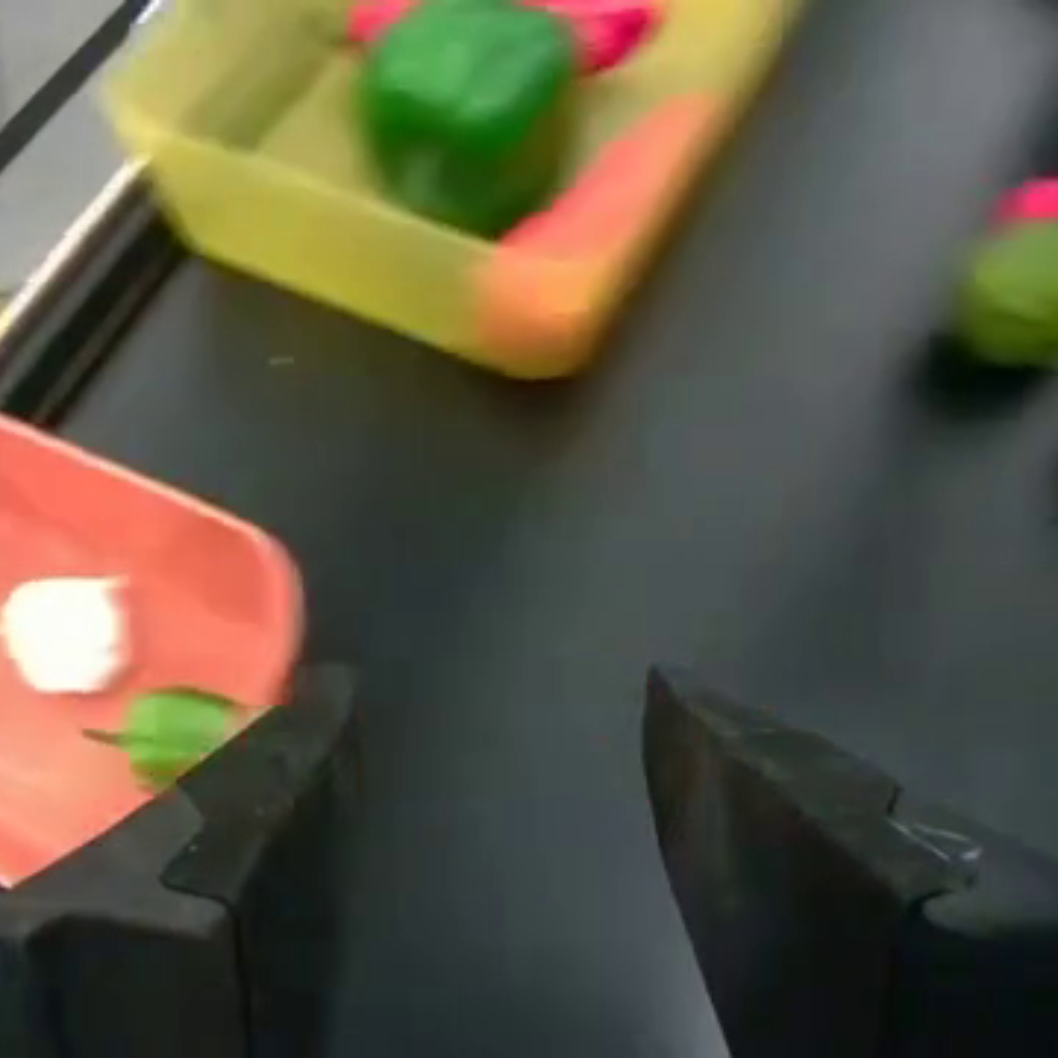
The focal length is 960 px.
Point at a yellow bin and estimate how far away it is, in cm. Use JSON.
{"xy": [230, 83], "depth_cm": 37.2}
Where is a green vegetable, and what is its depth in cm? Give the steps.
Location: (1053, 274)
Opposite edges: (1049, 221), (1049, 365)
Span in the image = 365 − 221 = 144 px
Real span ≈ 4.5 cm
Distance from the camera = focal length × real span / span in the image = 960 × 4.5 / 144 = 30.0 cm
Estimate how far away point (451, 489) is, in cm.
31.5
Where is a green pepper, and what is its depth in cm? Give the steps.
Location: (465, 77)
Opposite edges: (362, 117), (571, 117)
Span in the image = 571 − 362 = 209 px
Real span ≈ 7.2 cm
Distance from the camera = focal length × real span / span in the image = 960 × 7.2 / 209 = 33.1 cm
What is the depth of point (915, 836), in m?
0.07
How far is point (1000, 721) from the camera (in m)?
0.27
